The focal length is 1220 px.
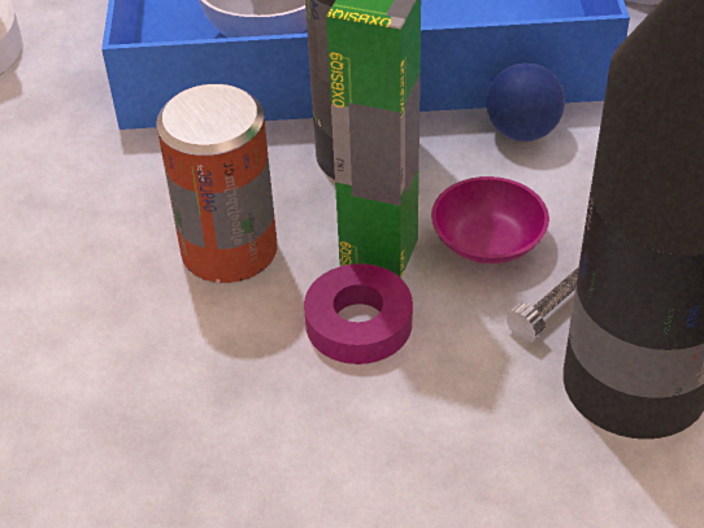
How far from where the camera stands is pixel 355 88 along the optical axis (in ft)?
2.322

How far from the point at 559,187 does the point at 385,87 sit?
218mm

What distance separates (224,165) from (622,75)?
0.262m

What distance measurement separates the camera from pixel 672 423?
2.330ft

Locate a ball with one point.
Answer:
(525, 101)

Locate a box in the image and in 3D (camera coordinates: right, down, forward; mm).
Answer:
(376, 121), at (14, -84, 720)

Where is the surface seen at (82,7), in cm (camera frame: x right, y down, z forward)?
(-23.1, -22.0, 104.4)

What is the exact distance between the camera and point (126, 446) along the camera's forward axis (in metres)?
0.725

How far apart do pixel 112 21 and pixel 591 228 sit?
42.9 cm

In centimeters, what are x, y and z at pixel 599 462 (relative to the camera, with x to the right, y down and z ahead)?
(14.3, 11.5, 70.8)

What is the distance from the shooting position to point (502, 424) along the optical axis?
2.389 ft

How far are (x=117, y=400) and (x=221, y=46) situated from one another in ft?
0.913

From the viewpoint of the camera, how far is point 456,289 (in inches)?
31.68

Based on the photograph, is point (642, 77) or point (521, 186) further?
point (521, 186)

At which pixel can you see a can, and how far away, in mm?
(218, 182), 744 mm

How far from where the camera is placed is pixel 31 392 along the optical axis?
29.74 inches

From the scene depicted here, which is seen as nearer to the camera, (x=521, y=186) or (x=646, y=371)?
(x=646, y=371)

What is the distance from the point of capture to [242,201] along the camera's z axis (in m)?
0.761

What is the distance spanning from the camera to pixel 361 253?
80.6 centimetres
